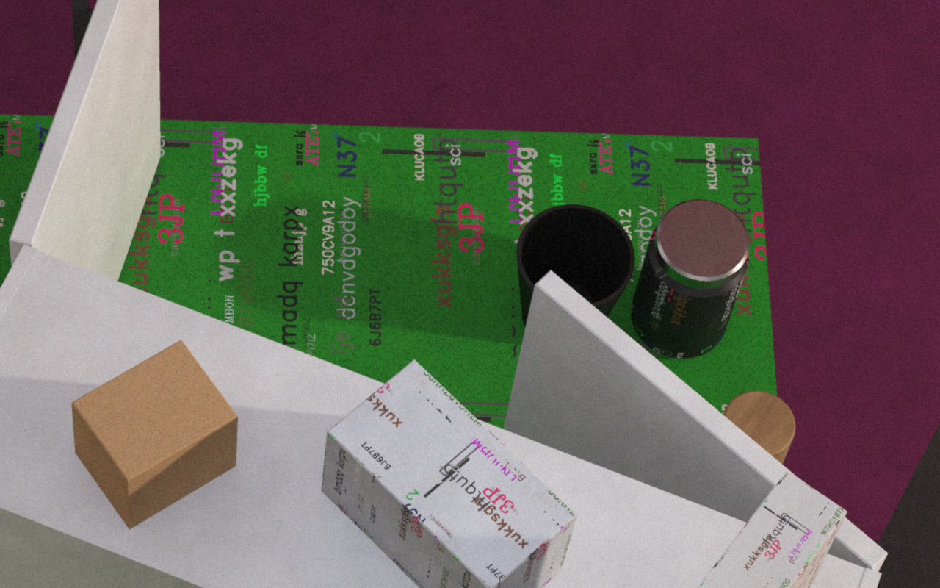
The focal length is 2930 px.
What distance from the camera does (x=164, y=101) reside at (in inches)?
119.04

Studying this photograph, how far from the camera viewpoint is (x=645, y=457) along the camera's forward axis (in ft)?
5.812

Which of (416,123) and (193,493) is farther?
(416,123)

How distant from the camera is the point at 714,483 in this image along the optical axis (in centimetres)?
172.9

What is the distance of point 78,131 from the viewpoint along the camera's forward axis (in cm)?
176.6

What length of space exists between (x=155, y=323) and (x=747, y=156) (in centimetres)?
61.1

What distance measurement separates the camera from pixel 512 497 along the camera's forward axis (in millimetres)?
1572

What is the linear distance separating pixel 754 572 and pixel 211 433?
1.043ft

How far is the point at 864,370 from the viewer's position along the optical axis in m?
2.943

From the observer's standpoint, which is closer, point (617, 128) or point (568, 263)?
point (568, 263)

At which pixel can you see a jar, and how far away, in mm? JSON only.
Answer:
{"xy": [690, 278], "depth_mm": 1965}

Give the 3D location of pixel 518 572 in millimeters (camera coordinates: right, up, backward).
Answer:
(26, -148, -1561)

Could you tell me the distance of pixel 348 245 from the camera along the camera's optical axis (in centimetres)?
208.6

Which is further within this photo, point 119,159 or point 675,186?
point 675,186

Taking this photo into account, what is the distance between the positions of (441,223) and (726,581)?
69.1 centimetres

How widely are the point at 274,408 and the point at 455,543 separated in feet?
0.555

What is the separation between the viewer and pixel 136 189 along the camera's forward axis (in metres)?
2.033

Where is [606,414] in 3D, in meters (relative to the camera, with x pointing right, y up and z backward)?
(0.083, -0.072, -1.771)
